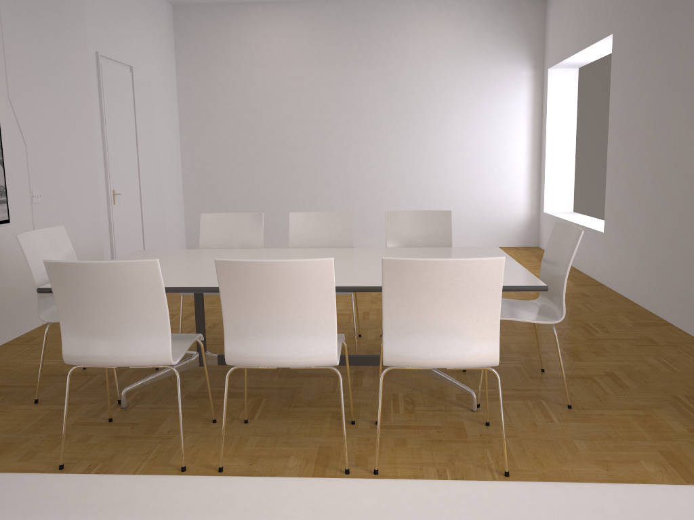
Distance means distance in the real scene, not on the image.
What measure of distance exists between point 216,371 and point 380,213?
5.29m

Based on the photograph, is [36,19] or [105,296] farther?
[36,19]

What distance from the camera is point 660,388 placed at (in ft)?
11.0

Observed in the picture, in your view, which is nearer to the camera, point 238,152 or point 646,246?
point 646,246

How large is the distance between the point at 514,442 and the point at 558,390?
29.0 inches

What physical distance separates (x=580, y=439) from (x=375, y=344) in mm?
1731

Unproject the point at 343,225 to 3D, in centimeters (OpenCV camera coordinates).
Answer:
(-2, -16, 436)

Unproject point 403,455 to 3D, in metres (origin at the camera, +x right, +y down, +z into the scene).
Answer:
(0.25, 0.92, 2.67)

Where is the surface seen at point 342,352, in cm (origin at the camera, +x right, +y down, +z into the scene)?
(-3, 72, 410)

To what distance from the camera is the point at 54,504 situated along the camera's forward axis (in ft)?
2.64

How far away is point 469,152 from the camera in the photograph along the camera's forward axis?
853 cm

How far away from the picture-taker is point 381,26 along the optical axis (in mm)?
8352

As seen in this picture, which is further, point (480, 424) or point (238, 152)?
point (238, 152)

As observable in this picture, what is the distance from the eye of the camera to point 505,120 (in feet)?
27.7

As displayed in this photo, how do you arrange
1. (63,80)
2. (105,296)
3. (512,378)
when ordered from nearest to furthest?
(105,296), (512,378), (63,80)

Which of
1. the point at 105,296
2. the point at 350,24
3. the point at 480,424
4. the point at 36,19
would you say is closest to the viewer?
the point at 105,296

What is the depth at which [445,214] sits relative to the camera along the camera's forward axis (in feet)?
14.2

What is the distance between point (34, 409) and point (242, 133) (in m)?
6.01

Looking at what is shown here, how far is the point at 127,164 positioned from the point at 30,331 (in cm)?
270

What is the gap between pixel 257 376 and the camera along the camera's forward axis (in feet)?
12.0

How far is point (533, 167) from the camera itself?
8507 millimetres

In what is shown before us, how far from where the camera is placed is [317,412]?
3140 millimetres

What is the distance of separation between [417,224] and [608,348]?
5.08ft
